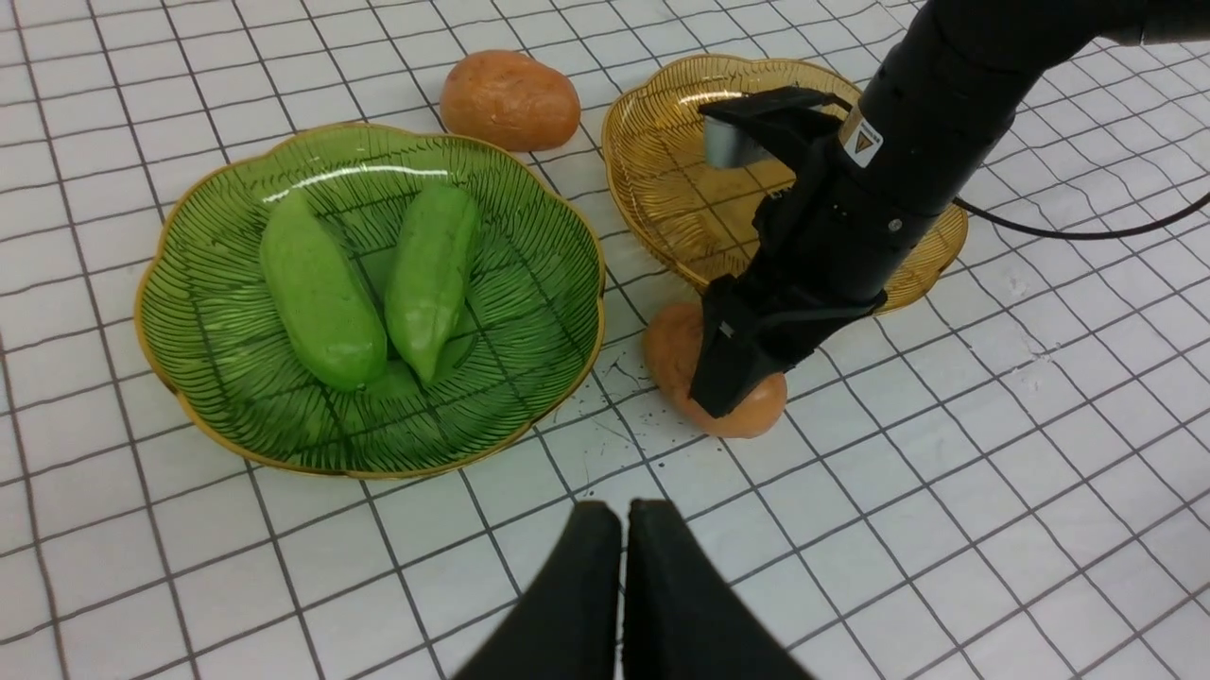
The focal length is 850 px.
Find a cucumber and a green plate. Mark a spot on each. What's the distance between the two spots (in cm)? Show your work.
Cucumber: at (317, 286), depth ~ 45.1 cm
Green plate: at (401, 428), depth ~ 46.1 cm
Gap in the image plane ~ 8.6 cm
Depth gap = 46.1 - 45.1 = 1.0 cm
Distance = sqrt(gap in the image plane**2 + depth gap**2) = sqrt(8.6**2 + 1.0**2) = 8.7 cm
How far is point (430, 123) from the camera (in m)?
0.61
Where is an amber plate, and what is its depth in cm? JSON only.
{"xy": [686, 201], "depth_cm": 60.3}
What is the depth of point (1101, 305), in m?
0.60
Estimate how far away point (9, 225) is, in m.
0.50
